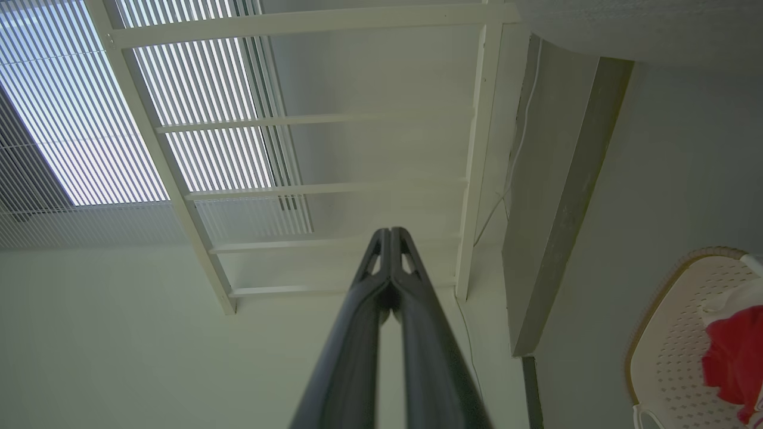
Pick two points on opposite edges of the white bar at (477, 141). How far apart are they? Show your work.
Physical size ≈ 82.4 cm
Opposite edges: (458, 298), (492, 23)
Size in pixels = sqrt((492 - 458)^2 + (298 - 23)^2) = 277 px
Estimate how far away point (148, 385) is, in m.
1.007
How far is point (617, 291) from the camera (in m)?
0.613
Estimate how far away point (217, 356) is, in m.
1.031
